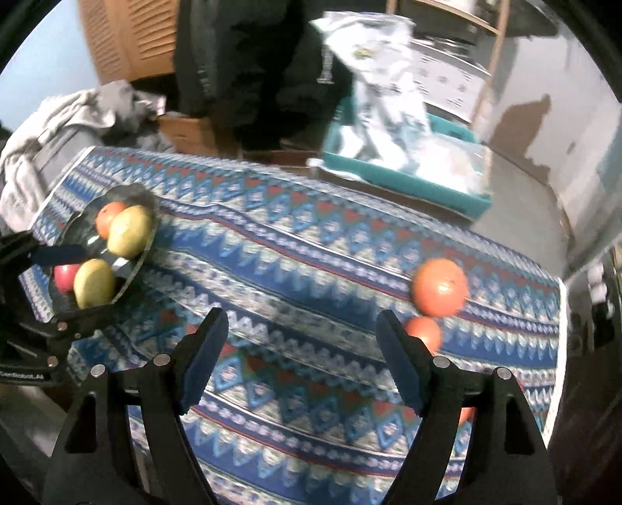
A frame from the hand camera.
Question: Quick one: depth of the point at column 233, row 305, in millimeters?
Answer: approx. 250 mm

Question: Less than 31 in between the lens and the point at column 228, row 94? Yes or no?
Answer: yes

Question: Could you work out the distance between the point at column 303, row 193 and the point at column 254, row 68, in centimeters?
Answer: approx. 35.1 cm

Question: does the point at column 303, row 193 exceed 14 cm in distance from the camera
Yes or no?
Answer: yes

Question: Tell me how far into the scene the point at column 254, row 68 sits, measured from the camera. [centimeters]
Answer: approx. 40.4 cm

